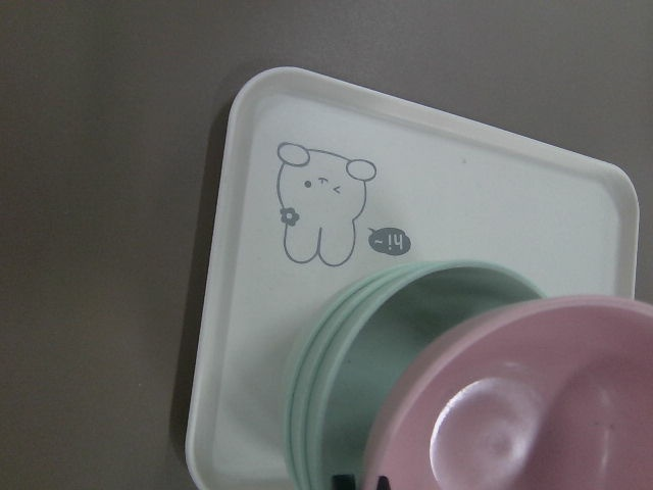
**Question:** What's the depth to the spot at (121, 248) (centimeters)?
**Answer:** About 22.0 centimeters.

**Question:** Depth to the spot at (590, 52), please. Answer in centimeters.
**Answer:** About 35.2 centimeters.

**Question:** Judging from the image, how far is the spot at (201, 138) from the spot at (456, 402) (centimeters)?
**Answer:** About 17.4 centimeters.

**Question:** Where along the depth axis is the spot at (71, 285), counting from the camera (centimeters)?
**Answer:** About 21.2 centimeters.

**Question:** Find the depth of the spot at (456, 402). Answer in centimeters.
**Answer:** About 21.3 centimeters.

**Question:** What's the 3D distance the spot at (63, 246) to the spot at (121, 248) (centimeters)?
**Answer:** About 2.4 centimeters.

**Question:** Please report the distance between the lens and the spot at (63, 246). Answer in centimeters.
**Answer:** About 21.1 centimeters.

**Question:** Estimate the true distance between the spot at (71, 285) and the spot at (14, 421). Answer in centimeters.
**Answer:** About 6.1 centimeters.

